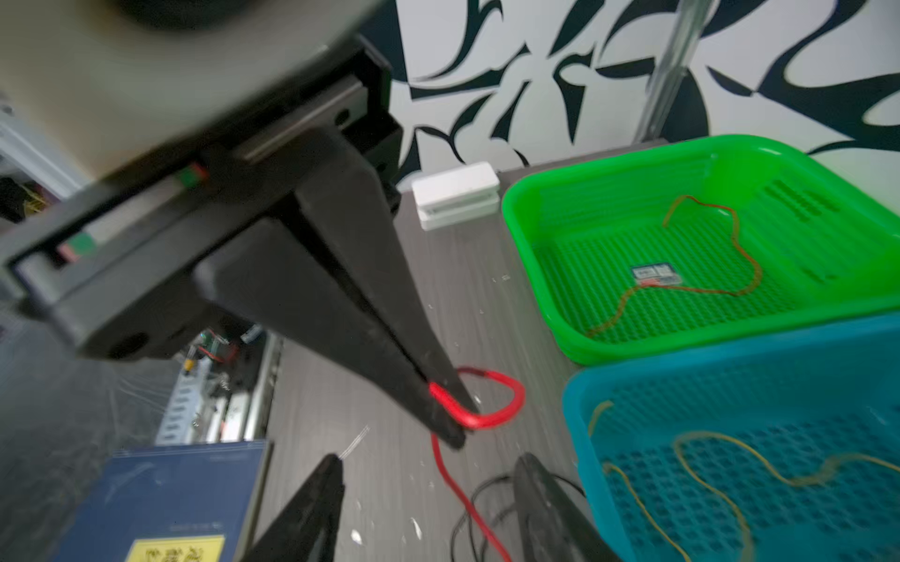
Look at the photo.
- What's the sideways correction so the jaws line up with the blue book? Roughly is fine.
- Left 28 centimeters.
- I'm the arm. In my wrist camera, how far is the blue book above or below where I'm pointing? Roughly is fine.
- Down 25 centimeters.
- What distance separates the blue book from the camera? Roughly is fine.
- Approx. 33 centimeters.
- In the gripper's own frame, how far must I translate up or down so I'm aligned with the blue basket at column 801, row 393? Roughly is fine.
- Down 13 centimeters.
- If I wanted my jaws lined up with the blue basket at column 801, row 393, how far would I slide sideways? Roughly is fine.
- Right 35 centimeters.
